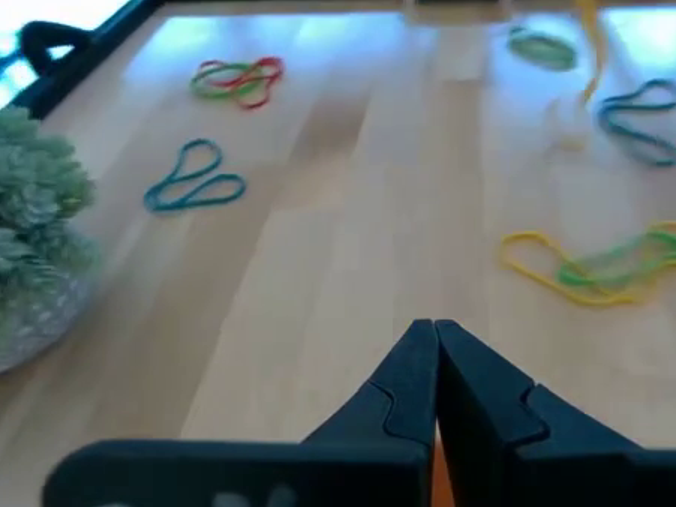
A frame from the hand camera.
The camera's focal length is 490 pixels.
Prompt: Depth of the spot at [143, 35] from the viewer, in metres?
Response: 0.554

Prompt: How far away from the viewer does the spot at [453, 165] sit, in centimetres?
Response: 33.8

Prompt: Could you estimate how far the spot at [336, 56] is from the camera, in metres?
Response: 0.470

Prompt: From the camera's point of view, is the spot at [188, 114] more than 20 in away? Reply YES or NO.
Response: NO

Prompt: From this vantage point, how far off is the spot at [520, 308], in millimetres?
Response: 251

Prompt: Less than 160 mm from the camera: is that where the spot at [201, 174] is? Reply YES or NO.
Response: NO

